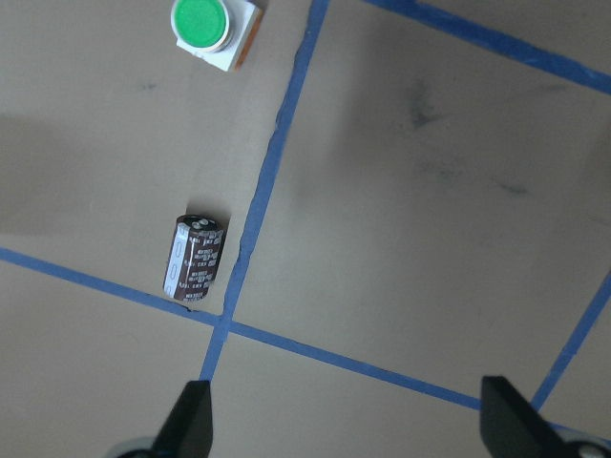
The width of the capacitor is 3 centimeters.
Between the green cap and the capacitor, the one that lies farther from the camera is the capacitor.
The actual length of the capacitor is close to 6 centimeters.
